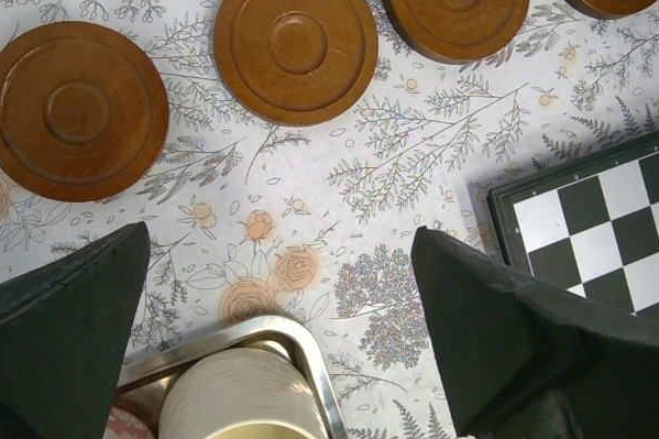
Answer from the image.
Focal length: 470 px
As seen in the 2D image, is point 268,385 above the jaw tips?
No.

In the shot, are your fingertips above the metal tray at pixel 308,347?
Yes.

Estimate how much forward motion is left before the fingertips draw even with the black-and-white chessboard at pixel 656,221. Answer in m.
The forward distance from the fingertips along the gripper's pointing direction to the black-and-white chessboard at pixel 656,221 is 0.119 metres.

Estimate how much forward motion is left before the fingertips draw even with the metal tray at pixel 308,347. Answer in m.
The forward distance from the fingertips along the gripper's pointing direction to the metal tray at pixel 308,347 is 0.035 metres.

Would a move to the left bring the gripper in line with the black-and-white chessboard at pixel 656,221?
No

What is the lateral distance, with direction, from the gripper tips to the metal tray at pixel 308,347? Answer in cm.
In the left-right direction, the metal tray at pixel 308,347 is displaced from the claw by 1.6 centimetres right.

